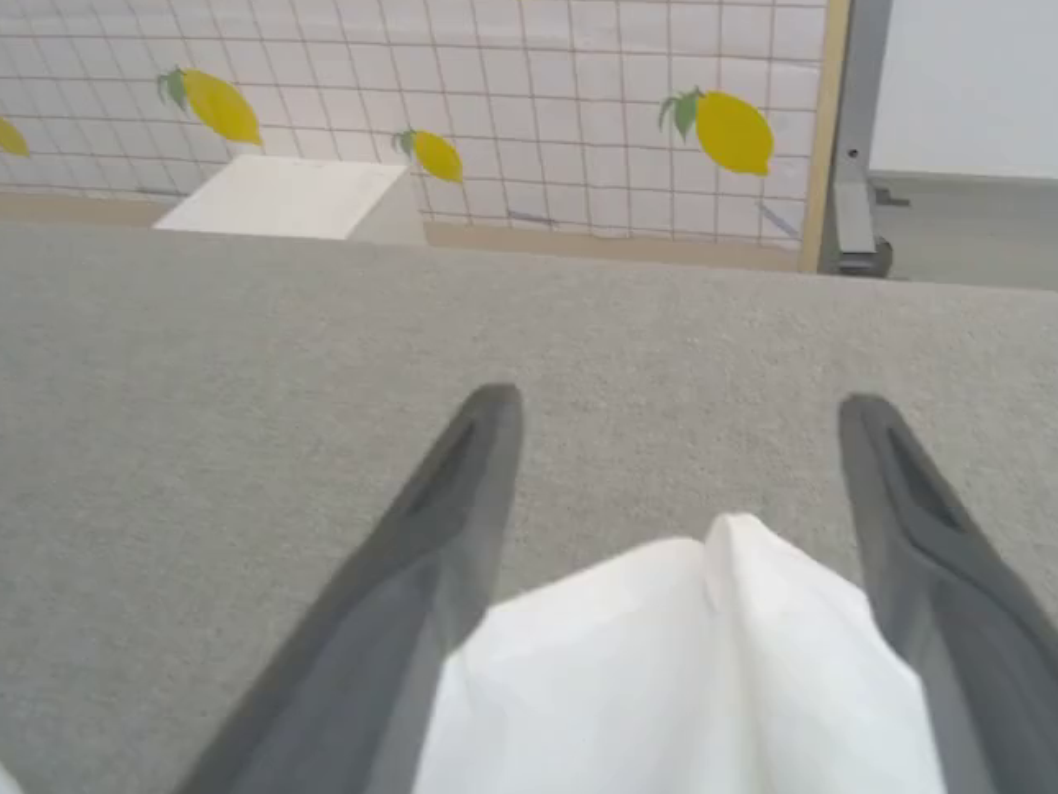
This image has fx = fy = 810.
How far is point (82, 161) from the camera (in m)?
1.020
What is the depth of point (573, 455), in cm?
27.8
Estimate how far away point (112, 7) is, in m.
0.871
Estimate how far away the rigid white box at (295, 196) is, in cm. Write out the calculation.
Actual span ≈ 24.9 cm
Edges: (194, 190), (414, 203)
Apparent span = sqrt((414 - 194)^2 + (203 - 190)^2) = 220 px
Distance = focal length * actual span / apparent span = 810 * 24.9 / 220 = 91.7 cm
